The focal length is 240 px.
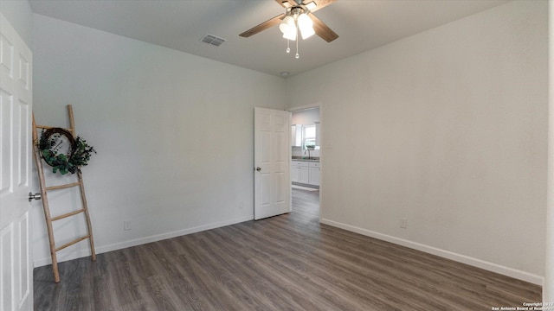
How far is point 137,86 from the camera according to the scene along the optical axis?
130 inches

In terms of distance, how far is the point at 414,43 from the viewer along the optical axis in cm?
317

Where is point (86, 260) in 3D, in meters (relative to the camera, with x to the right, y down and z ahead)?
(-2.29, 1.27, 2.85)

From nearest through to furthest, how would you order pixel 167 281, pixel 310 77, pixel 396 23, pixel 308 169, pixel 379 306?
pixel 379 306, pixel 167 281, pixel 396 23, pixel 310 77, pixel 308 169

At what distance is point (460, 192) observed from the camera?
283 centimetres

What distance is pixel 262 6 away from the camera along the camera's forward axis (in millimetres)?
2525

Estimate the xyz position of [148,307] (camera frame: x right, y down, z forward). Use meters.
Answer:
(-1.10, 1.31, 2.03)

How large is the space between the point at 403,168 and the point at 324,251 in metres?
1.61

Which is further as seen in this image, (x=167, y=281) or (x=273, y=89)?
(x=273, y=89)

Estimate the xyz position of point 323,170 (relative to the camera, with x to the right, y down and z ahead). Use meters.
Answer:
(0.85, 0.28, 4.35)

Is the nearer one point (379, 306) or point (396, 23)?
point (379, 306)

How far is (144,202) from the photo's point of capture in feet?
11.1

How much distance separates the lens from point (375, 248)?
324 cm

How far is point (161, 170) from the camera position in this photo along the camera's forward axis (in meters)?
3.52

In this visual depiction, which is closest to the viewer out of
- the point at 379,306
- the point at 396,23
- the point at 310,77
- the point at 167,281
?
the point at 379,306

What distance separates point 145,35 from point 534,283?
5260 millimetres

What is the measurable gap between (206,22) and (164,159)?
1.99 metres

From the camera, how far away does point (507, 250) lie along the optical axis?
253cm

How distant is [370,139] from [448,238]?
1637 millimetres

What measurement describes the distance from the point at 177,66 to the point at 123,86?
0.84 m

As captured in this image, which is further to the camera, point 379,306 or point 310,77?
point 310,77

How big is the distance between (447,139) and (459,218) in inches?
38.2

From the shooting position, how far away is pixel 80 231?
2.93 metres
